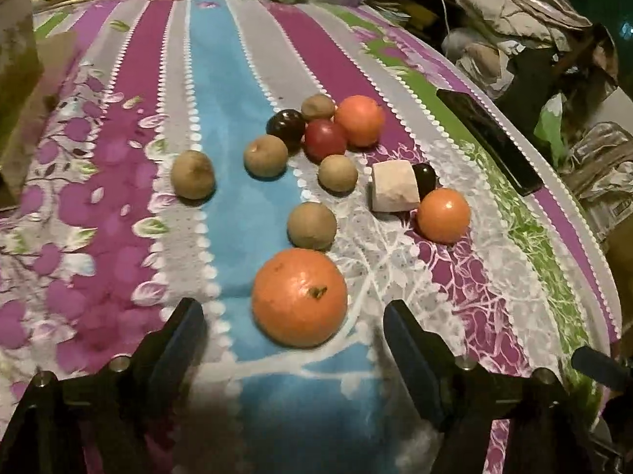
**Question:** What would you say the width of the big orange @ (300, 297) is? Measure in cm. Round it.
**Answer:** 4

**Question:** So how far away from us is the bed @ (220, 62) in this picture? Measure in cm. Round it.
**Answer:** 25

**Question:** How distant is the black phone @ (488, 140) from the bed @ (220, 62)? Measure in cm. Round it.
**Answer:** 29

